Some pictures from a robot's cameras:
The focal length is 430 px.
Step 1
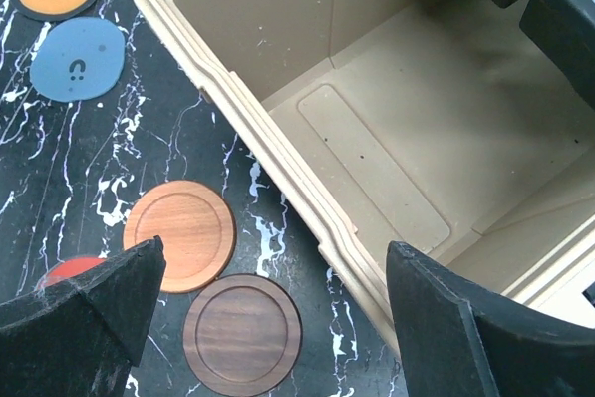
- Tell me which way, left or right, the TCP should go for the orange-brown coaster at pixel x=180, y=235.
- Left, I think.
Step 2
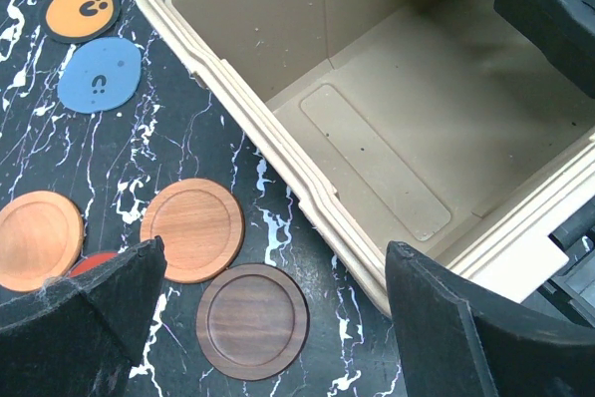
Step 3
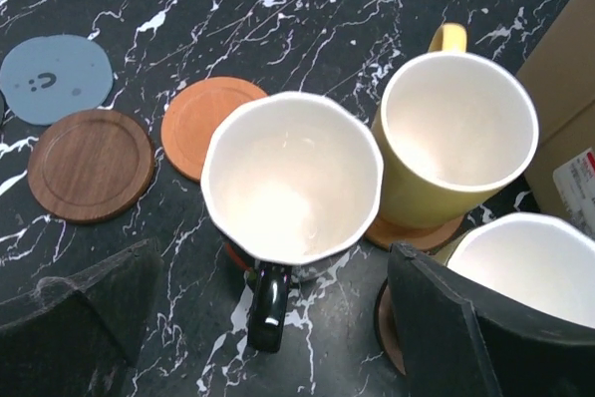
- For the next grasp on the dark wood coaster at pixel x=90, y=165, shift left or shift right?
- The dark wood coaster at pixel x=90, y=165? left.
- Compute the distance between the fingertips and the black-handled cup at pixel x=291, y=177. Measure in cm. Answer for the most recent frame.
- I estimate 8.0 cm.
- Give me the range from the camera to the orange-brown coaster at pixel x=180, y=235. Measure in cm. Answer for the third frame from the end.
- 34.2 cm, roughly.
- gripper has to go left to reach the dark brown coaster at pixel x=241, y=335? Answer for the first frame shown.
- yes
